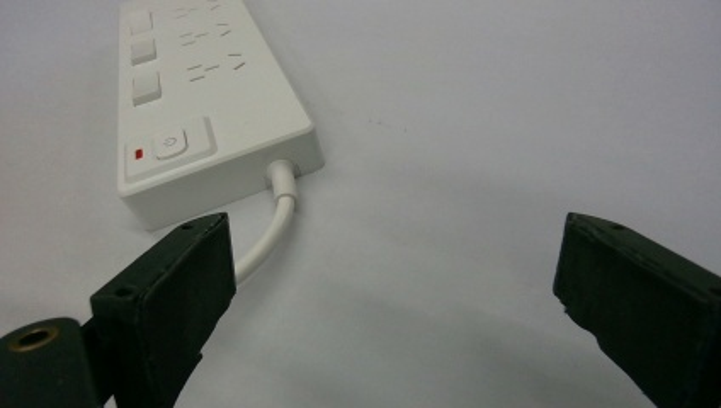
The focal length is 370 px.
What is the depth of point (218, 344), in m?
0.130
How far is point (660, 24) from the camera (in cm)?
23.2
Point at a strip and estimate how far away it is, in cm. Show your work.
Pixel: (204, 94)
Edge pixels: (118, 141), (317, 141)
Apparent size = 317 - 118 = 199 px
Real size ~ 9.2 cm
Distance = focal length * real size / apparent size = 370 * 9.2 / 199 = 17.1 cm
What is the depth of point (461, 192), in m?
0.162
